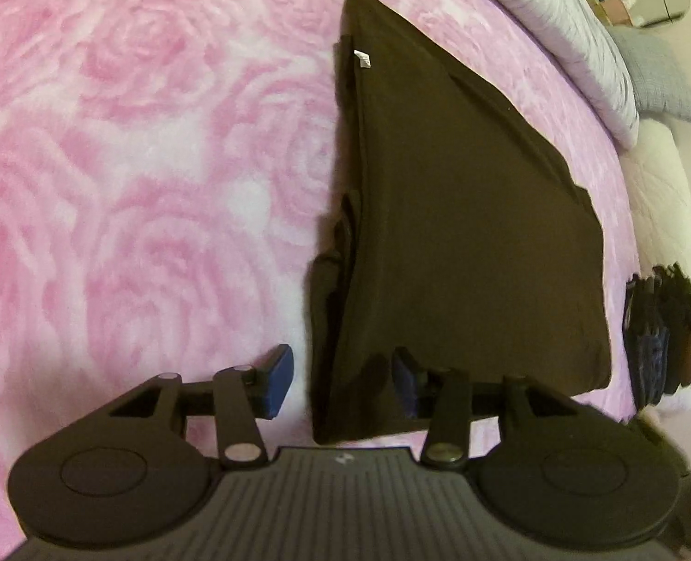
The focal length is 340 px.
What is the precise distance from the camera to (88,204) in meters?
0.11

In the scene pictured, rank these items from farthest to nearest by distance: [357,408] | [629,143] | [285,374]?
[629,143], [357,408], [285,374]

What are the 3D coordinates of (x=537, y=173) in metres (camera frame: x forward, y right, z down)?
(0.291, 0.188, -0.105)

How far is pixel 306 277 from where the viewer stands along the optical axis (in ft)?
0.54

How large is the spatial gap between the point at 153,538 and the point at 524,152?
0.36 meters

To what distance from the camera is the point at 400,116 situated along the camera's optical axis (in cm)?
19.7

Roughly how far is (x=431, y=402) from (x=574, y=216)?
353 millimetres

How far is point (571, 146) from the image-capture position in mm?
408

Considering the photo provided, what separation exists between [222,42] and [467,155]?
180 millimetres

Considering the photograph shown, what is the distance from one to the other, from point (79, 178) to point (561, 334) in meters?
0.37

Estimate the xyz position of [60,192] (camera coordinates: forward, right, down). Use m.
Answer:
(0.102, -0.116, -0.035)

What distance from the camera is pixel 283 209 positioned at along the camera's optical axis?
0.16 metres

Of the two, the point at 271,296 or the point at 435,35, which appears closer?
the point at 271,296

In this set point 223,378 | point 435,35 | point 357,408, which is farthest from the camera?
point 435,35

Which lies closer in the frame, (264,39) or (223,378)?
(223,378)

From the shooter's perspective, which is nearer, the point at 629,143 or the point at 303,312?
the point at 303,312

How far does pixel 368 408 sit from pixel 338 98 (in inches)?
6.77

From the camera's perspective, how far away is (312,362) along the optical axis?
0.16 meters

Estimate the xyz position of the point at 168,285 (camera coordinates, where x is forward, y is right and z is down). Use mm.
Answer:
(128, -72, 2)

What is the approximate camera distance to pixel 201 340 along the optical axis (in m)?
0.13

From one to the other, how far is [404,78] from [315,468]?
0.762 feet

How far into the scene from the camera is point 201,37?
138 millimetres

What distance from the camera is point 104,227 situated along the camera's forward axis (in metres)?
0.11
